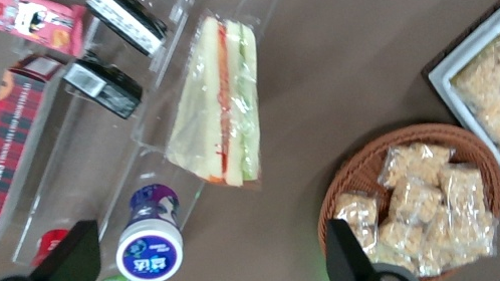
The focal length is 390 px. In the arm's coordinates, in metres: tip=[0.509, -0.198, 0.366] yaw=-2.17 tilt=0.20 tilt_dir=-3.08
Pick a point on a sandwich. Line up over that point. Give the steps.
Sandwich: pixel (214, 142)
Spot straight below the gripper: (204, 100)
Gap right in the image ≈ 0.006 m
Gap up in the image ≈ -0.025 m
Image right, in the arm's axes = (cos(yaw), sin(yaw)) = (cos(-2.17), sin(-2.17)) = (-0.564, -0.826)
Image up, in the arm's axes = (-sin(yaw), cos(yaw)) = (0.826, -0.564)
Move = gap right × image right + gap up × image up = 0.006 × (-0.564, -0.826) + (-0.025) × (0.826, -0.564) = (-0.024, 0.009) m
New position = tip + move = (0.509, -0.198) + (-0.024, 0.009) = (0.485, -0.189) m
Length of the move = √((-0.024)² + 0.009²) = 0.026 m
Lined up before the move (within 0.02 m)? 0.026 ≥ 0.02, so no
